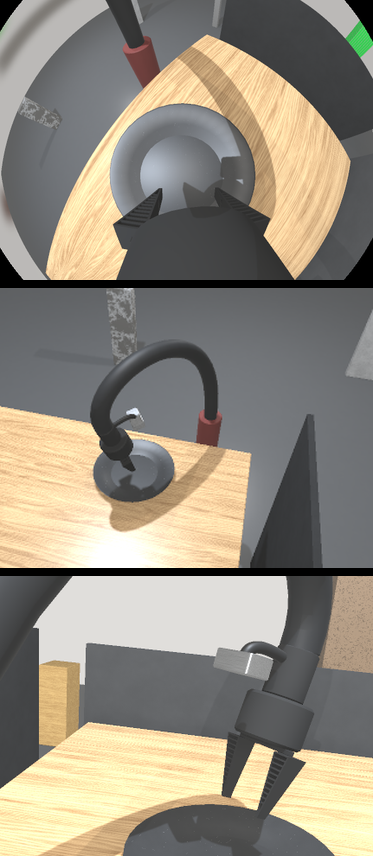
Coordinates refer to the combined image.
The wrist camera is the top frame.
From the camera, how far is the surface at (83, 118), in centimeters? No need to be exact. Format: JSON Answer: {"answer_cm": 116}
So how far away from us is the surface at (179, 200) in this picture, in centimeters? No need to be exact. Format: JSON Answer: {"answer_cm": 22}
So is the plate at (181, 159) further from the camera than 50cm, would you say? Format: JSON Answer: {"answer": false}
Between the surface at (163, 23) and the surface at (125, 98), which is further from where the shot was taken? Format: JSON Answer: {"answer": "surface at (163, 23)"}
Depth reading at the surface at (190, 105), in centimeters? No need to be exact. Format: JSON Answer: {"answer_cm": 24}
What distance is there between the surface at (229, 111) and the plate at (181, 159), in centimeters? No need to be exact. Format: JSON Answer: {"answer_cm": 14}
Please report the distance between the lens and the surface at (170, 181). Answer in centimeters. No need to be exact. Format: JSON Answer: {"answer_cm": 23}
How far is the surface at (229, 111) from me, looking through this camera, in centimeters? No need to be exact. Format: JSON Answer: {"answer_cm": 26}
